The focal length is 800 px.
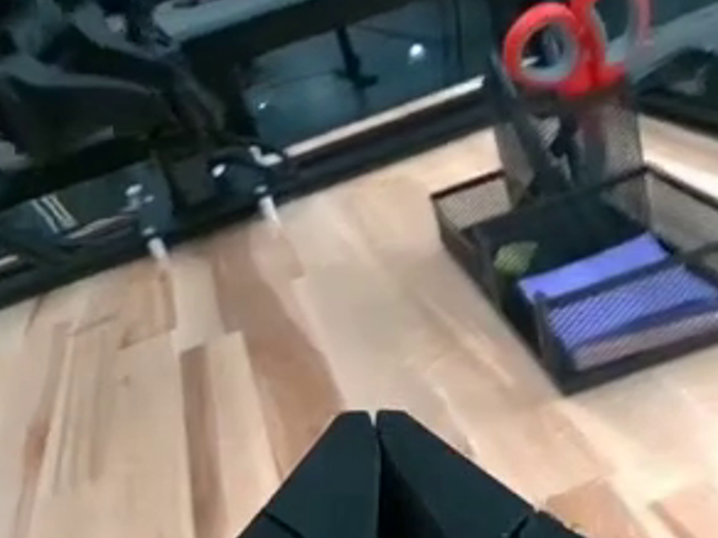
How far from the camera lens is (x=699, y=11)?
3.79 meters

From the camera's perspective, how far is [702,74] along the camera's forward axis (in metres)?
0.65

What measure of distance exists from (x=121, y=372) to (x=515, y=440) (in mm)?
275

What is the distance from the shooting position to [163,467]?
40.3cm

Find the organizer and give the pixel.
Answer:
[611,271]

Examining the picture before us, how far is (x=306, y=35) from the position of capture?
38.78 inches

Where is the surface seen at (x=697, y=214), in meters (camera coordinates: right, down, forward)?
(0.167, -0.026, 0.408)

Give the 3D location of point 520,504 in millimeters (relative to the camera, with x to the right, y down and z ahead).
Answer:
(15, 23, 76)

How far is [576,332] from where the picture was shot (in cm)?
36.9

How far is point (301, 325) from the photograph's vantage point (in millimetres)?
501

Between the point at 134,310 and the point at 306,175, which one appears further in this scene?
the point at 306,175

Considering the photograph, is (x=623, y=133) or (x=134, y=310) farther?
(x=134, y=310)

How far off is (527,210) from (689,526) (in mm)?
202

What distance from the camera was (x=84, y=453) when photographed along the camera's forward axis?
1.426ft

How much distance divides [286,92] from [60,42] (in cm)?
311.8

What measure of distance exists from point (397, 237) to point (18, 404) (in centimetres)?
28.7

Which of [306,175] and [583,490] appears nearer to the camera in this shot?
[583,490]

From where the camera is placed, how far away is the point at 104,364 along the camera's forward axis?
525 millimetres
